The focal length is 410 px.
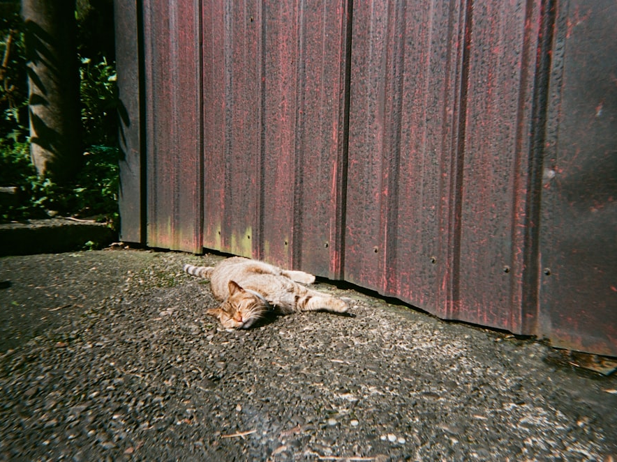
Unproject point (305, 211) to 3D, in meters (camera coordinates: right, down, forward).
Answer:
(-0.03, -0.16, 3.34)

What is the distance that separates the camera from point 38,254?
4268mm

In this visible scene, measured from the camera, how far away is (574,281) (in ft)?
6.62

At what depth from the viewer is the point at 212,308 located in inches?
116

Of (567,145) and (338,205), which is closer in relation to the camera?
(567,145)

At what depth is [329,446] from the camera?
4.93 ft

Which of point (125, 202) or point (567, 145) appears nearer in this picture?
point (567, 145)

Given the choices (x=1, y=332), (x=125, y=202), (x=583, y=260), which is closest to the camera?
(x=583, y=260)

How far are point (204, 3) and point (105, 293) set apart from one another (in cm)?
281

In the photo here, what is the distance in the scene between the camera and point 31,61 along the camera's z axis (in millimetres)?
4728

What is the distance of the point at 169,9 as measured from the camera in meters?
4.22

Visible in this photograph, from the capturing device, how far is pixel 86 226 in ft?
15.2

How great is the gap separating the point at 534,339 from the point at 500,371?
38 cm

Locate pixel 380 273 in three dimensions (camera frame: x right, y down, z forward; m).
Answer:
(0.50, 0.29, 2.87)

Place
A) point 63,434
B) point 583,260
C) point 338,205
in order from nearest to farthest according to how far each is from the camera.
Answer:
point 63,434, point 583,260, point 338,205

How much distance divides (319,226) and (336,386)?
156cm

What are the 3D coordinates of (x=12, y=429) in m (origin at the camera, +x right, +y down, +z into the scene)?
(-1.13, 0.76, 1.58)

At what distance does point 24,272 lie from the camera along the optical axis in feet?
11.8

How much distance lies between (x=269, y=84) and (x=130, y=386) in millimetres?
2588

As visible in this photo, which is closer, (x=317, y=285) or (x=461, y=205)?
(x=461, y=205)

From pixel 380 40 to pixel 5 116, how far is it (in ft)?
17.2

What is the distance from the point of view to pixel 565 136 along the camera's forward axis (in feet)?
6.61

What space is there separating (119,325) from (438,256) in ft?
6.56
